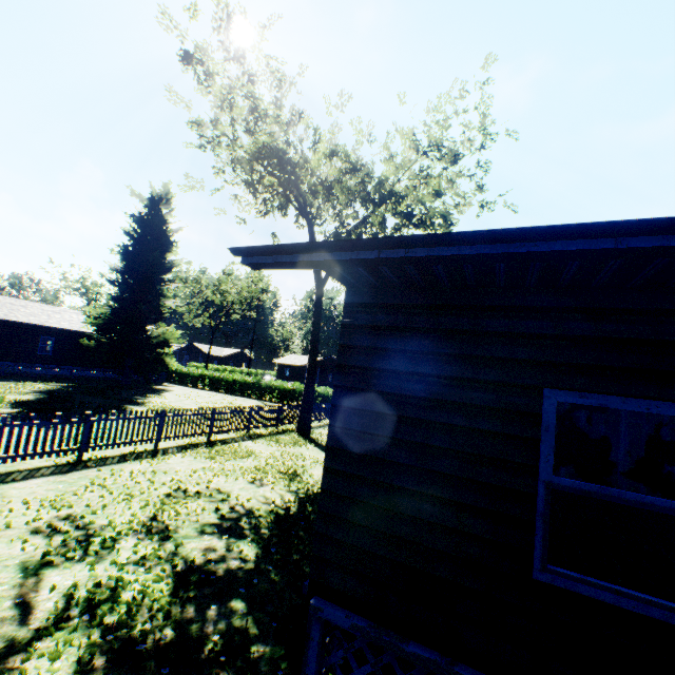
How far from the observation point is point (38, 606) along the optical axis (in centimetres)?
436

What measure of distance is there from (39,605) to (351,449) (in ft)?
15.3

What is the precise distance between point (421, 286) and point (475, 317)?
640 mm

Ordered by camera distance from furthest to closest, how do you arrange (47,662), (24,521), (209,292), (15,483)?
1. (209,292)
2. (15,483)
3. (24,521)
4. (47,662)

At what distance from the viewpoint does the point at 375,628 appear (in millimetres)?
3266

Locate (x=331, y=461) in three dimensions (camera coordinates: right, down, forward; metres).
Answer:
(-0.07, 1.39, 3.78)

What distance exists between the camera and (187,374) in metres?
40.2

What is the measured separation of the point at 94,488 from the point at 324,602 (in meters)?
7.40

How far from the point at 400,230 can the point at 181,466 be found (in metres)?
14.1

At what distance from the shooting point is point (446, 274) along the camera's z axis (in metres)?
3.14

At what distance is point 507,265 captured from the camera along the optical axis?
8.95ft

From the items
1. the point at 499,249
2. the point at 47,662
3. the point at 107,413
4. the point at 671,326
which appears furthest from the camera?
the point at 107,413

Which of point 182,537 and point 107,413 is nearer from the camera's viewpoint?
point 182,537

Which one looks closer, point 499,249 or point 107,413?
point 499,249

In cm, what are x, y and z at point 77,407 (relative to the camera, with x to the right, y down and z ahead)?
(-1381, 372, 1792)

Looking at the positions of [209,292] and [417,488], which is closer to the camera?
[417,488]

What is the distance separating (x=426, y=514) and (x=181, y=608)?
3.88 m

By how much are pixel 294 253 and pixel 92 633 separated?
16.7 feet

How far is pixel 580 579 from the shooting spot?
2.75 m

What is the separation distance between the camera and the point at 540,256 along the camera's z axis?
2178 mm

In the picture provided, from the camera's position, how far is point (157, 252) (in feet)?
106

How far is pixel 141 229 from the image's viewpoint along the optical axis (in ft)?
111

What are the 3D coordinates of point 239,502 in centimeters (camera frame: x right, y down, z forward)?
(-241, 407, 833)
